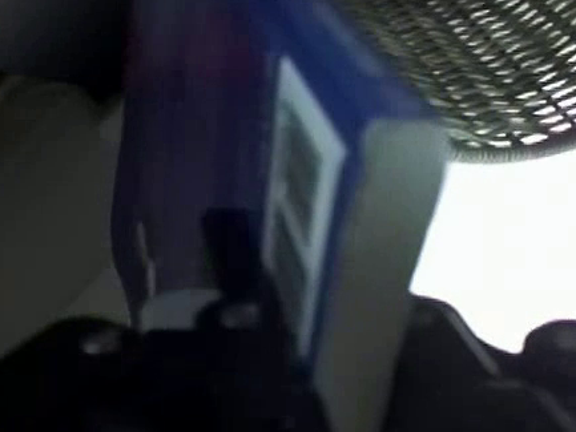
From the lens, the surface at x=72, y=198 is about 1.24 m away.
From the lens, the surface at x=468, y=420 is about 0.10 m away.
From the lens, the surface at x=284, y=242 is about 0.13 m away.
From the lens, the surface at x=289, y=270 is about 0.13 m away.
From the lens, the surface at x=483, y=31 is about 0.50 m away.
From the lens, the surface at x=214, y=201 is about 0.17 m away.
